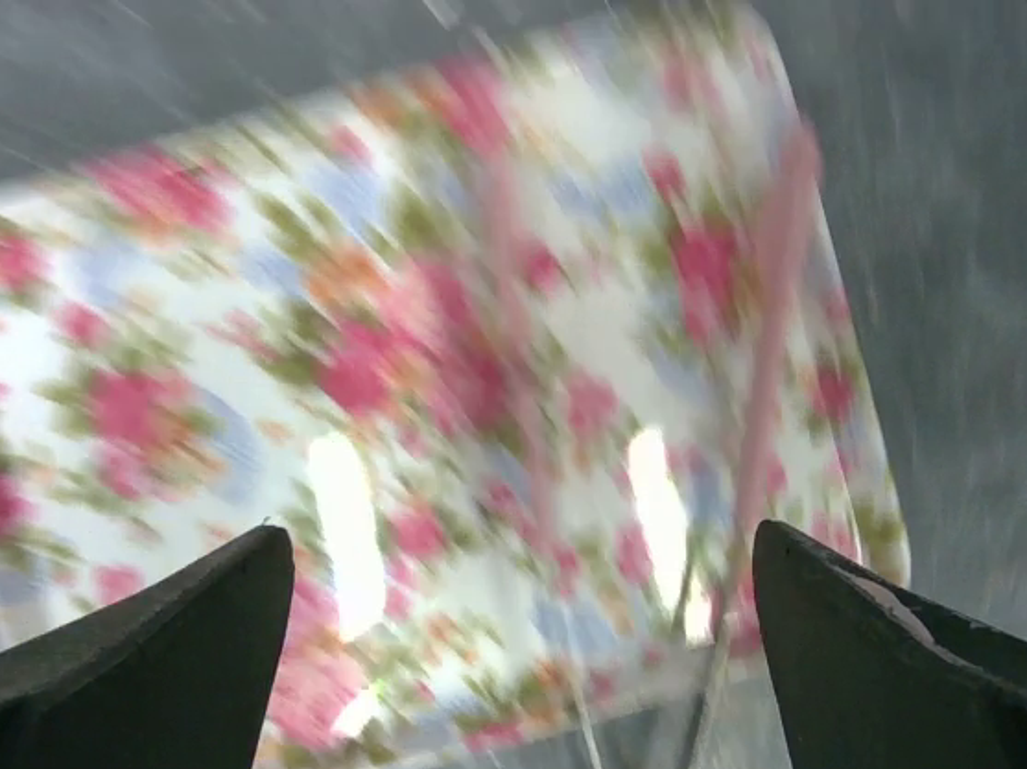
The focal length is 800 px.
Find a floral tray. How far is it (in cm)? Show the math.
Position in the image: (203, 351)
Edges: (308, 101), (489, 745)
Size in pixels = √((489 − 308)² + (745 − 101)²) = 669 px
Real size ≈ 22.8 cm
Distance from the camera = focal length × real size ÷ size in pixels = 800 × 22.8 ÷ 669 = 27.3 cm
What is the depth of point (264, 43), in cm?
27.0
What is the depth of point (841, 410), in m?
0.279
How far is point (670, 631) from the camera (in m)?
0.279
